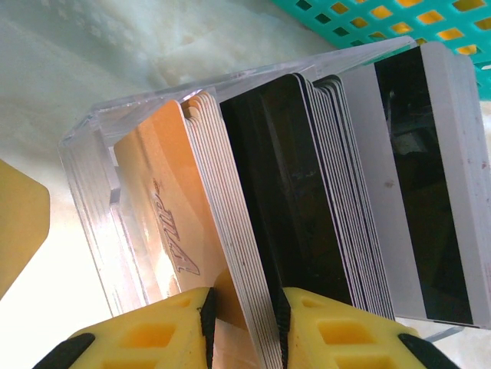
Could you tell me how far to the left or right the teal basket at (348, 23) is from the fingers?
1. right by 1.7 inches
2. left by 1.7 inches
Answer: 1
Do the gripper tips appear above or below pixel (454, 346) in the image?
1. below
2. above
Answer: 2
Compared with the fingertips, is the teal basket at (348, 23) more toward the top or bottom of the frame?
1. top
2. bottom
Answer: 1
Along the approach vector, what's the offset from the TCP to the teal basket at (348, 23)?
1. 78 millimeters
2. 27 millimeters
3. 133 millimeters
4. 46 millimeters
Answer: 1
